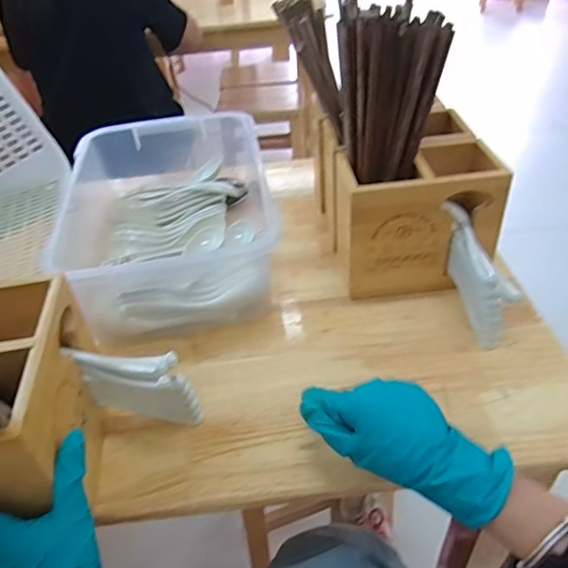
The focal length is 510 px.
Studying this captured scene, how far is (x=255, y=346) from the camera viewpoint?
56.2 cm

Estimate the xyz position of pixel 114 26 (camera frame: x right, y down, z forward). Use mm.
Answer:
(-454, -692, 1383)

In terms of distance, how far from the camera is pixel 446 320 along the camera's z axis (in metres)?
0.58

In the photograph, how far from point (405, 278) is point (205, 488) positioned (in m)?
0.31

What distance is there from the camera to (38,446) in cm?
34.9

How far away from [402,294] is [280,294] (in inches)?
5.61

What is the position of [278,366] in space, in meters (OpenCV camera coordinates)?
(-0.006, 0.087, 0.541)

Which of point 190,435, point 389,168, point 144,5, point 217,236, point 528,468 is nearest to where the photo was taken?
point 528,468

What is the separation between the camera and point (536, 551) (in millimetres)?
329

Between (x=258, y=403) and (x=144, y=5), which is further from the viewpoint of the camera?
(x=144, y=5)

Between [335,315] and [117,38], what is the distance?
3.900 ft

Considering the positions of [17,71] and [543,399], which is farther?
[17,71]

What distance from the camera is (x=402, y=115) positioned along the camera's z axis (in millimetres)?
517

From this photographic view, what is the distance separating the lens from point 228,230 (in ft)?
2.17

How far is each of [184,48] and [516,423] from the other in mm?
1438

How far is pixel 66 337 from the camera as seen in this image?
455 mm

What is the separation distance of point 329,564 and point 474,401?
0.20m

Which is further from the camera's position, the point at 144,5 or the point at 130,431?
the point at 144,5

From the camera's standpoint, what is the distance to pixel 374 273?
58.5 cm

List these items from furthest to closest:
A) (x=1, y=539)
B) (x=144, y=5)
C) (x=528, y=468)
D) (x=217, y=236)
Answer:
1. (x=144, y=5)
2. (x=217, y=236)
3. (x=528, y=468)
4. (x=1, y=539)

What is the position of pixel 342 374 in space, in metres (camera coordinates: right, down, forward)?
(0.059, 0.092, 0.525)

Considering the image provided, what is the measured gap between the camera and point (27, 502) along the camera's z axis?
1.135 feet

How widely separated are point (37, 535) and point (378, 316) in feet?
1.26
